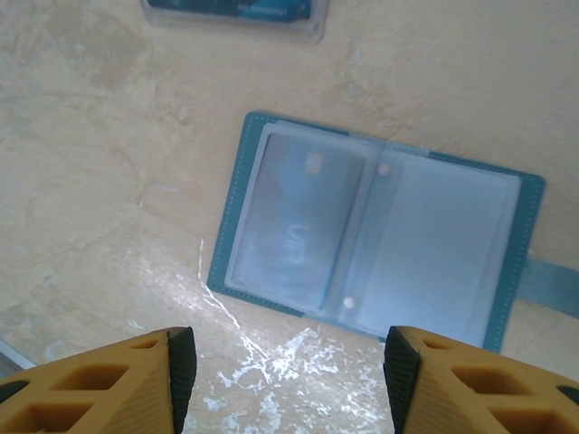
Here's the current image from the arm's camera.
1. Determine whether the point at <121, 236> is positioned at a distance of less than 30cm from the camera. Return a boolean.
true
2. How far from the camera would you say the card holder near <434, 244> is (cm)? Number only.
18.4
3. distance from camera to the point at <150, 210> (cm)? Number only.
21.4
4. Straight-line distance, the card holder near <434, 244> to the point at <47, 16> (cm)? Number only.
27.1
